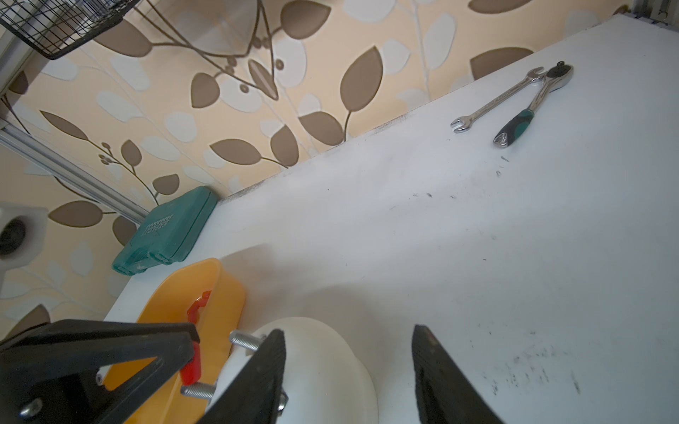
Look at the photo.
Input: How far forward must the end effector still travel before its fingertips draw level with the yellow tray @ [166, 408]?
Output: 6.5 cm
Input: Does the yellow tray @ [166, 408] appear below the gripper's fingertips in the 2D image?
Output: Yes
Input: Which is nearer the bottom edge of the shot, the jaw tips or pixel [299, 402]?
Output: Pixel [299, 402]
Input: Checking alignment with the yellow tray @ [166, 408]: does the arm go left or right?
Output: Left
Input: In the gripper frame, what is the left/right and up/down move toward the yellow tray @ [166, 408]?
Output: 18.2 cm to the left, then 18.8 cm down
